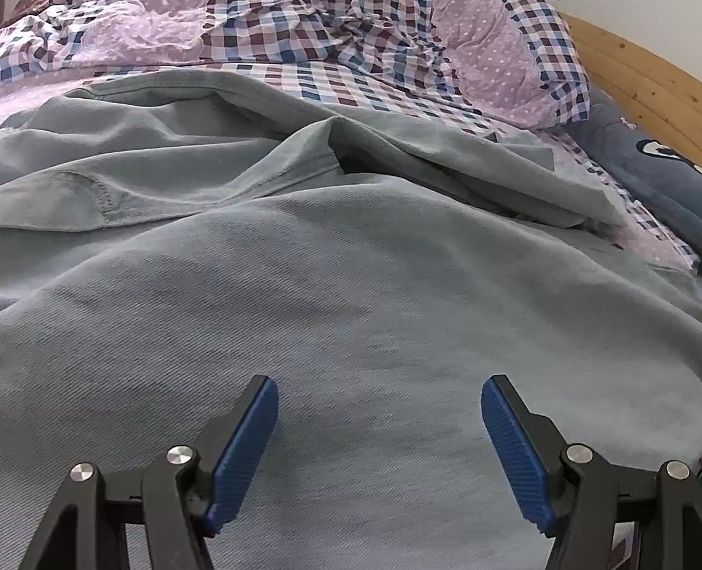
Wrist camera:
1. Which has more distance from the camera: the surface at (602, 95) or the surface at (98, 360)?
the surface at (602, 95)
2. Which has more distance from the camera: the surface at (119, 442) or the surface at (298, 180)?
the surface at (298, 180)
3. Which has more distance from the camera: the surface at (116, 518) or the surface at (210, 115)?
the surface at (210, 115)
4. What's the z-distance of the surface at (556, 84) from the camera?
0.653 m
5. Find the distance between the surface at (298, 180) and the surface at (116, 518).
0.196 m
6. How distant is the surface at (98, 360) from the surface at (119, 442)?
0.030 m
